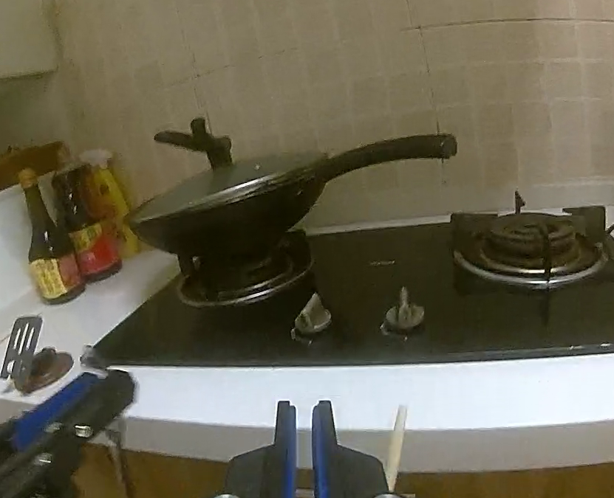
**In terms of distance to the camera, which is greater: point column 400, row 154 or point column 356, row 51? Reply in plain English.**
Of point column 400, row 154 and point column 356, row 51, the one with the larger depth is point column 356, row 51.

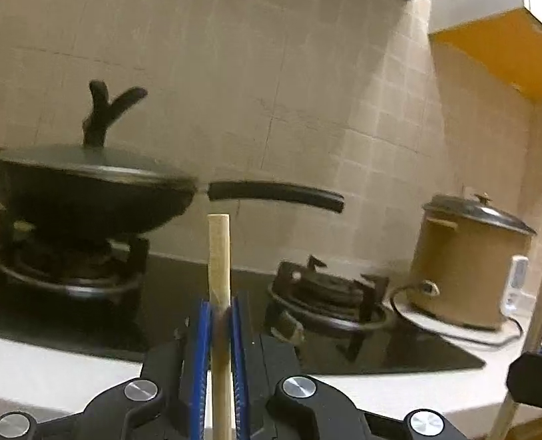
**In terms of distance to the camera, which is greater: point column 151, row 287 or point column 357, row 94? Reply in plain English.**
Of point column 151, row 287 and point column 357, row 94, the one with the larger depth is point column 357, row 94.

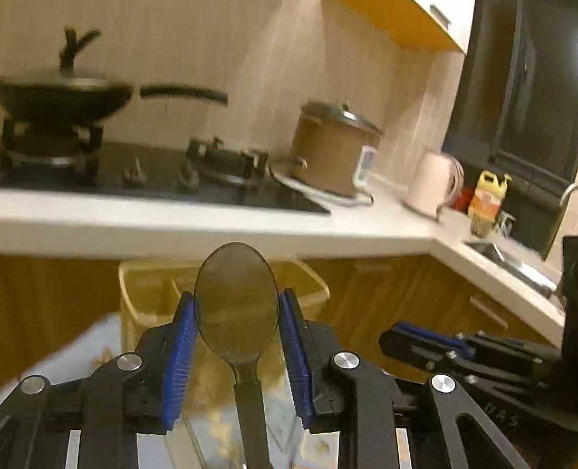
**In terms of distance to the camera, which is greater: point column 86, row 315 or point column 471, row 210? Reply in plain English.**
Of point column 86, row 315 and point column 471, row 210, the one with the larger depth is point column 471, row 210.

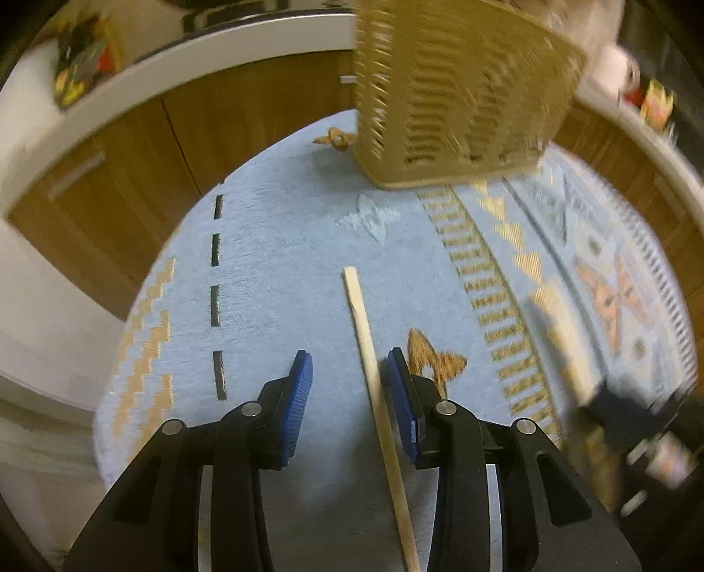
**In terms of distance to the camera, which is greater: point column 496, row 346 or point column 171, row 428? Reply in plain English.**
Of point column 496, row 346 and point column 171, row 428, the one with the larger depth is point column 496, row 346.

